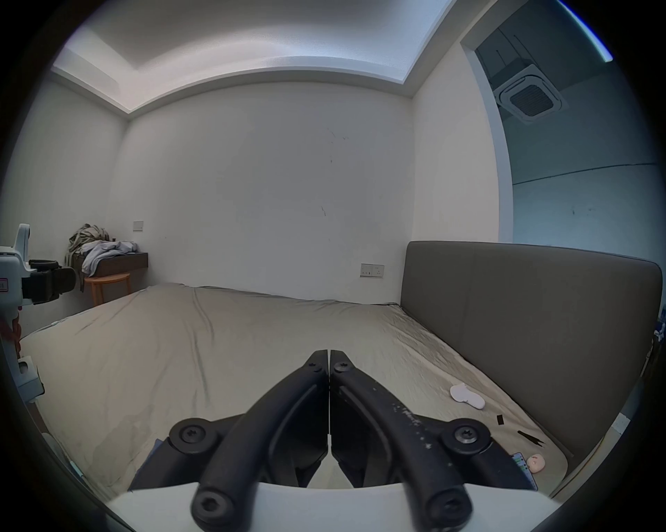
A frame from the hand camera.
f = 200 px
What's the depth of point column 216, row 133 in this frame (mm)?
Point column 216, row 133 sits about 1210 mm away.
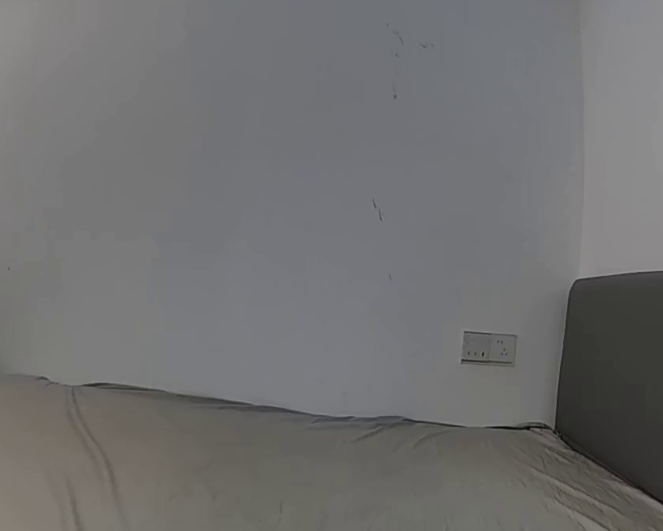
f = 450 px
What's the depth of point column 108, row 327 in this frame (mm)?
Point column 108, row 327 sits about 1418 mm away.
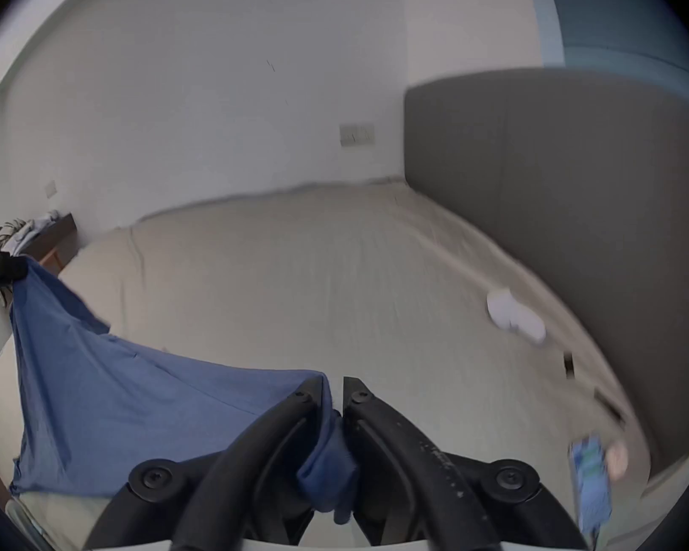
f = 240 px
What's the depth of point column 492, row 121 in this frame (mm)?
Point column 492, row 121 sits about 470 mm away.
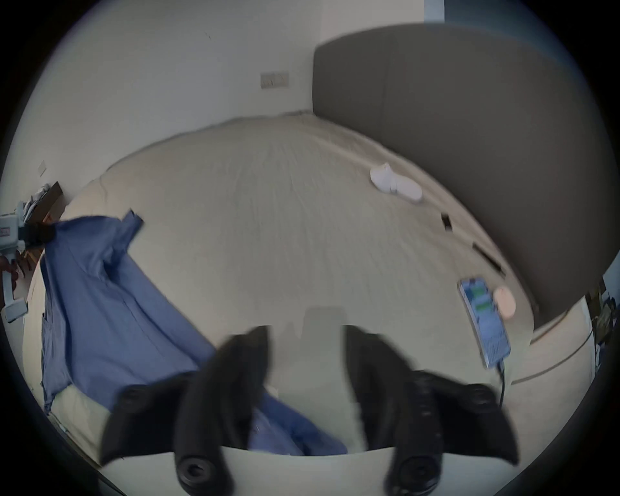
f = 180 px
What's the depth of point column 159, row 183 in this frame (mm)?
Point column 159, row 183 sits about 408 mm away.
